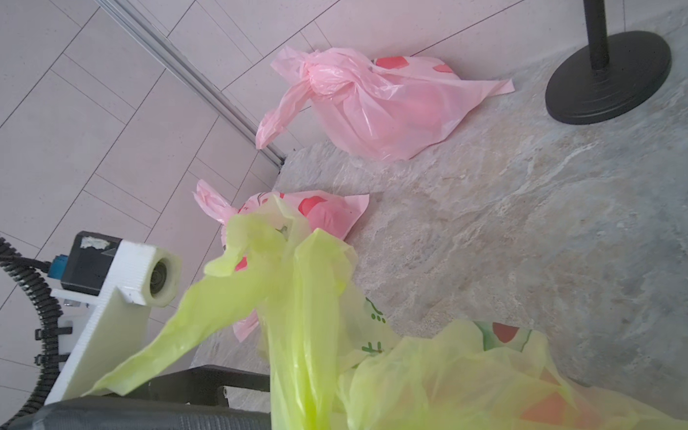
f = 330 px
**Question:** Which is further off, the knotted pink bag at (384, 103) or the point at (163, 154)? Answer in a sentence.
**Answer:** Given the knotted pink bag at (384, 103) and the point at (163, 154), the farther one from the lens is the point at (163, 154).

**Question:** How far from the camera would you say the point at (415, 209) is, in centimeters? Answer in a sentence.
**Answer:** The point at (415, 209) lies at roughly 48.7 cm from the camera.

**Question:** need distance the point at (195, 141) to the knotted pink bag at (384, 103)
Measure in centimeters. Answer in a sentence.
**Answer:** Between the point at (195, 141) and the knotted pink bag at (384, 103), the distance is 57.2 cm.

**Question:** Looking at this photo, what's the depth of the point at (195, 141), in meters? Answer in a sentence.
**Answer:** In this image, the depth of the point at (195, 141) is roughly 0.852 m.

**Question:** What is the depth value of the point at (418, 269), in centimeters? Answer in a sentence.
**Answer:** The depth of the point at (418, 269) is 42.5 cm.

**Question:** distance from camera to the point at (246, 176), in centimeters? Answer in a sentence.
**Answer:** Relative to the camera, the point at (246, 176) sits at a depth of 92.1 cm.

